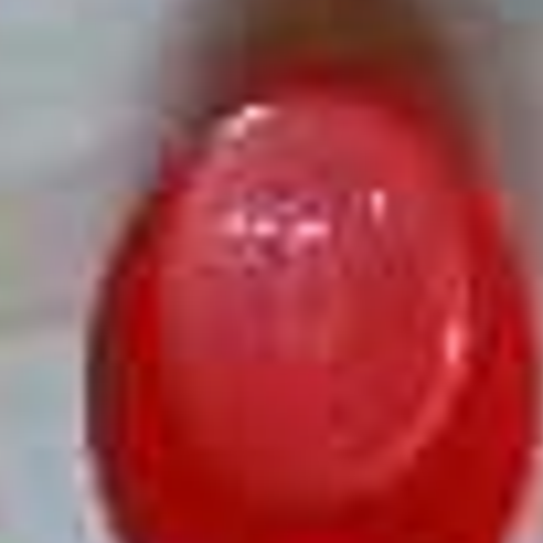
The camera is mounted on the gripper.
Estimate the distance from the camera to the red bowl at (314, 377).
Around 364 millimetres.

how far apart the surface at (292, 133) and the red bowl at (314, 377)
Around 53 millimetres.

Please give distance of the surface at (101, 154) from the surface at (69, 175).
Around 10 millimetres.

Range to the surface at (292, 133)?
Around 345 millimetres.

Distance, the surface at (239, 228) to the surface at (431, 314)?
Around 55 millimetres.

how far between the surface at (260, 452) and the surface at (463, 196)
Around 80 millimetres.

